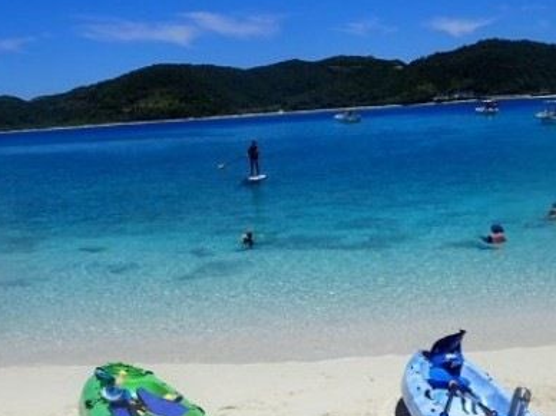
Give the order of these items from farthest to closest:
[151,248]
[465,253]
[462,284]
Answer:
1. [151,248]
2. [465,253]
3. [462,284]

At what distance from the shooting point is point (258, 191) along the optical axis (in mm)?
29155

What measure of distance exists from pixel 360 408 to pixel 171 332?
14.6ft

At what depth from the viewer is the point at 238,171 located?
3839 cm

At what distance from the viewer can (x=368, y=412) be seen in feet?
25.2

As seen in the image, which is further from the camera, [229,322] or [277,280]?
[277,280]

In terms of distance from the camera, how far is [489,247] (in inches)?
619

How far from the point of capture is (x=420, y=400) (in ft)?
22.8

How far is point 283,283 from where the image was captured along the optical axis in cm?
1383

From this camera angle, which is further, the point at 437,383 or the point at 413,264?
the point at 413,264

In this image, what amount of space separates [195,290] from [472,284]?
5.11 metres

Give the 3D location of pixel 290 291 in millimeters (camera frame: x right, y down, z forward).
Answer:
(232, 1525, 13190)

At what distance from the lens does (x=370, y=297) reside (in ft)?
40.9

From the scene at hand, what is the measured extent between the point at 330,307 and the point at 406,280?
6.99ft

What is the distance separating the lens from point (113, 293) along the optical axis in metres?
14.1

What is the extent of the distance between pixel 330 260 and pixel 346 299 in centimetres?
311

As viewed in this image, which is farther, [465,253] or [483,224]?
[483,224]

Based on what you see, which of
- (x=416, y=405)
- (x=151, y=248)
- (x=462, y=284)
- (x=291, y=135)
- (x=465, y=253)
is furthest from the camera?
(x=291, y=135)

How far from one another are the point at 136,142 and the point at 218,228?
199ft

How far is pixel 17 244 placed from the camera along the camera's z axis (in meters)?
20.7

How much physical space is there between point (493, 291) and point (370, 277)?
8.09 ft

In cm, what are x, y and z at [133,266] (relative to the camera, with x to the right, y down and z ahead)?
(-312, 129, 1635)

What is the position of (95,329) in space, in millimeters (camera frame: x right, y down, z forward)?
(-2891, 1948, 11908)
